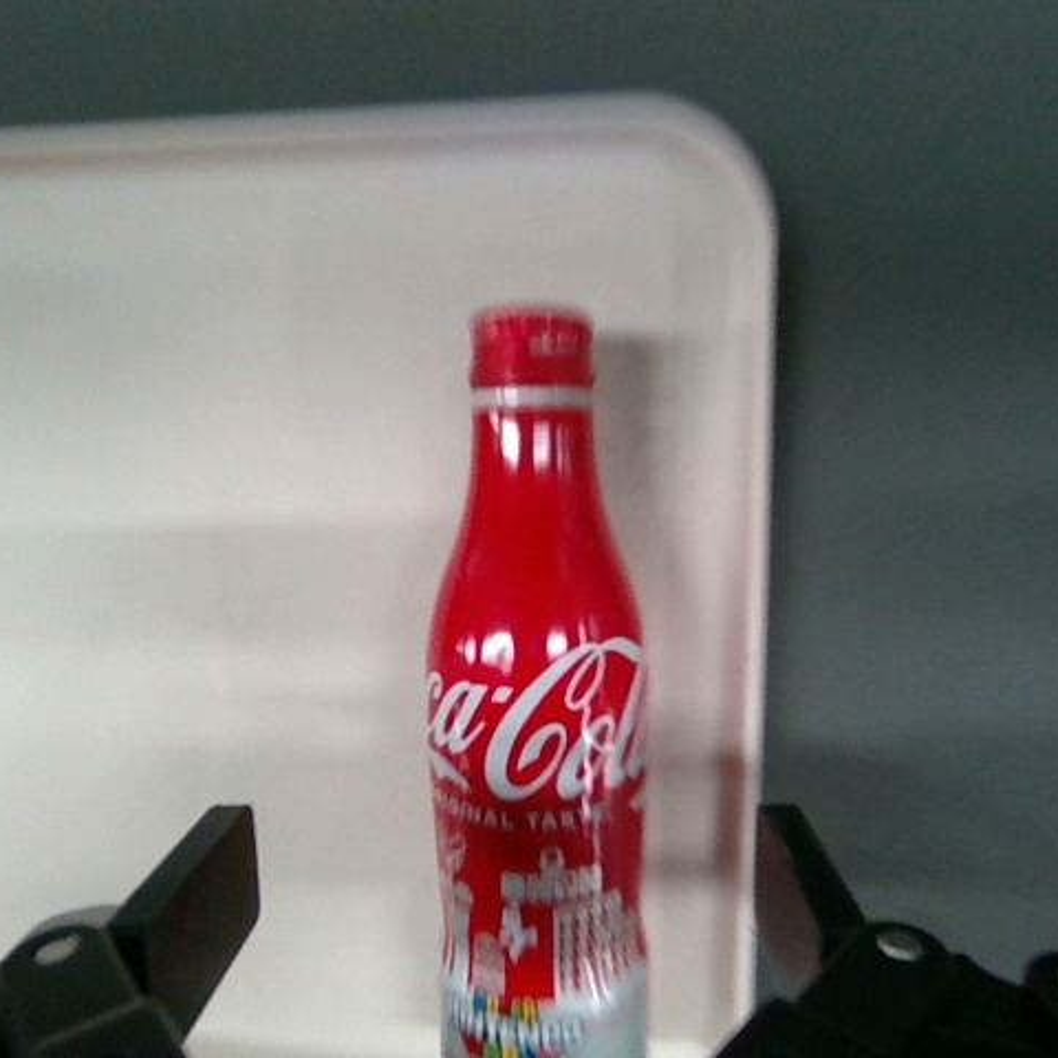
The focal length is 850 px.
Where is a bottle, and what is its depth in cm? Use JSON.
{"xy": [536, 671], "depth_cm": 18.3}
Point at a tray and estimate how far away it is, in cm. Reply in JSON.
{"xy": [126, 600], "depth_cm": 25.9}
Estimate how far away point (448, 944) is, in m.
0.201
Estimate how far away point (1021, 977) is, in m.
0.232
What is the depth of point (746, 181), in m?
0.224
